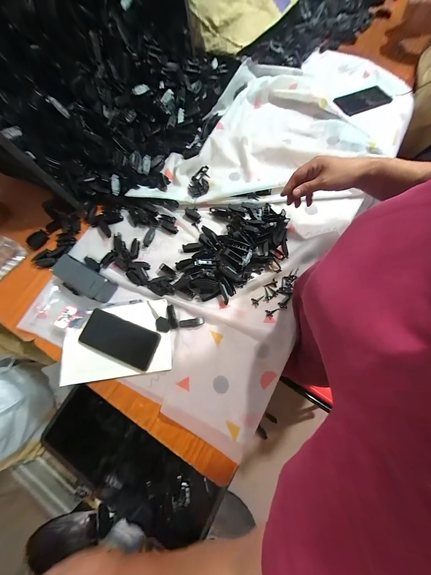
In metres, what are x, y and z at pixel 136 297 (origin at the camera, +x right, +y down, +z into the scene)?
(-0.182, 0.023, 0.431)

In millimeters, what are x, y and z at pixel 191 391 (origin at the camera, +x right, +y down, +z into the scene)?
(-48, 206, 373)

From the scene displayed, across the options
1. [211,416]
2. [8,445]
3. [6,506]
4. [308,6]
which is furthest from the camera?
[6,506]

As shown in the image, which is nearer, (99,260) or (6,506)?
(99,260)

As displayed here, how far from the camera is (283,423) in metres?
0.838

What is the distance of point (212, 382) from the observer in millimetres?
379

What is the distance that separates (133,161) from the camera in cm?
47.2

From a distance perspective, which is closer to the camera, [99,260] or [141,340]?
[141,340]

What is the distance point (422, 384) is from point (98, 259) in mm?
560

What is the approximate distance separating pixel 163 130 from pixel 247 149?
0.242 m

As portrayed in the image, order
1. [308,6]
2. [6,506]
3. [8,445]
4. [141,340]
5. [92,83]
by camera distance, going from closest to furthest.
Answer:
[141,340]
[92,83]
[308,6]
[8,445]
[6,506]

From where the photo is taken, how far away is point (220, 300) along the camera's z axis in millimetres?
420

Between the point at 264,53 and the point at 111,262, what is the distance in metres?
0.747

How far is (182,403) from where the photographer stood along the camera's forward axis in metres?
0.365

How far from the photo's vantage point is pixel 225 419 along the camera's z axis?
360 mm

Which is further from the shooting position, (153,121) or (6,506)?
(6,506)

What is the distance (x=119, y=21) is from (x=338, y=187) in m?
0.674

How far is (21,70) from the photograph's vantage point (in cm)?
39.2

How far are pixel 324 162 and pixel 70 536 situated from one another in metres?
0.844

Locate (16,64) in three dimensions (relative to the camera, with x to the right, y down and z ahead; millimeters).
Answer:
(-410, -459, 386)

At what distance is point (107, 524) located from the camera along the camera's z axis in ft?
1.317

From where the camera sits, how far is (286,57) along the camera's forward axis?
0.540 metres

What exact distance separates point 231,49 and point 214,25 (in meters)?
0.103
